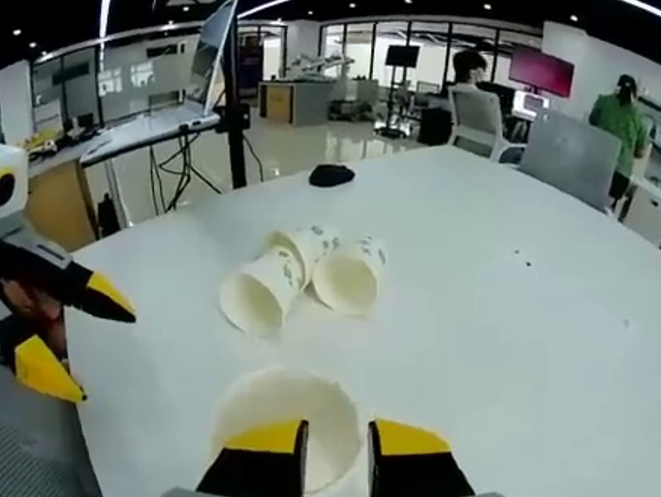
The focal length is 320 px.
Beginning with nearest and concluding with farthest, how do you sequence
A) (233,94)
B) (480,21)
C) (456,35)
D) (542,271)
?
(542,271) → (233,94) → (480,21) → (456,35)

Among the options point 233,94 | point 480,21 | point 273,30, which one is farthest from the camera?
point 273,30

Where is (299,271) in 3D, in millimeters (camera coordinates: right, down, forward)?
(-32, 23, 322)

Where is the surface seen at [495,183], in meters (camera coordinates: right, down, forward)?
(0.440, -0.178, 0.755)

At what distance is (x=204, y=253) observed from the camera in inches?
16.99

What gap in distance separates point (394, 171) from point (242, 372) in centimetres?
61.7

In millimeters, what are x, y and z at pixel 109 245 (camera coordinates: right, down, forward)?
(-373, -10, 442)

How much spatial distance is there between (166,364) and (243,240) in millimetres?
232

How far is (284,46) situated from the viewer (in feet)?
17.866

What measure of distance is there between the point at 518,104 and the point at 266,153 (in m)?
2.698

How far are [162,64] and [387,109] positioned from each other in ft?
14.436

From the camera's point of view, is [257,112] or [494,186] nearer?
[494,186]

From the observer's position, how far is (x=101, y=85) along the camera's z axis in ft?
13.905

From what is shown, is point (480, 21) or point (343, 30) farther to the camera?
point (343, 30)

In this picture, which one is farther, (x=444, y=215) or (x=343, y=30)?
(x=343, y=30)

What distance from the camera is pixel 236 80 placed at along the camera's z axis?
61.9 cm

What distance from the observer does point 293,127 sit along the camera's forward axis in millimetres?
4685

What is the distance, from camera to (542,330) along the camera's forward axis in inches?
12.54

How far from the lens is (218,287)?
36.8cm

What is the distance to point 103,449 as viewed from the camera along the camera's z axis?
0.585 ft

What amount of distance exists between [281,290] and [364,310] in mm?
106

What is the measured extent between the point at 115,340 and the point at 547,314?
0.530 meters

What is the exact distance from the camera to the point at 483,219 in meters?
0.563
